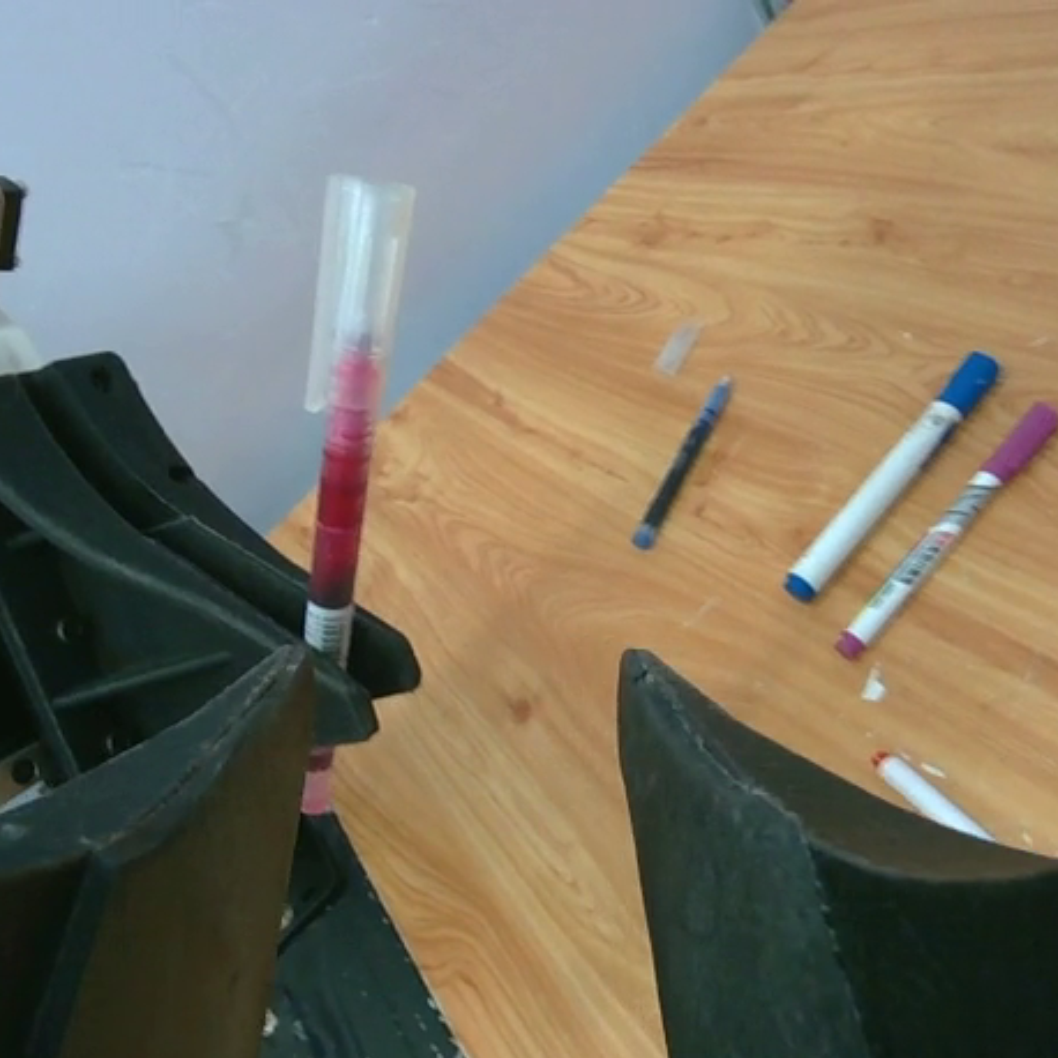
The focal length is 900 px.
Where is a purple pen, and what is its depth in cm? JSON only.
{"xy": [1019, 449], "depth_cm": 37.8}
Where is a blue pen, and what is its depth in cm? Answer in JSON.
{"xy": [978, 370], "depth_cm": 40.9}
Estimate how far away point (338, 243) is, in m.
0.154
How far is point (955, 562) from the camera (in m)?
0.375
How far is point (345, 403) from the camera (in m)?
0.166
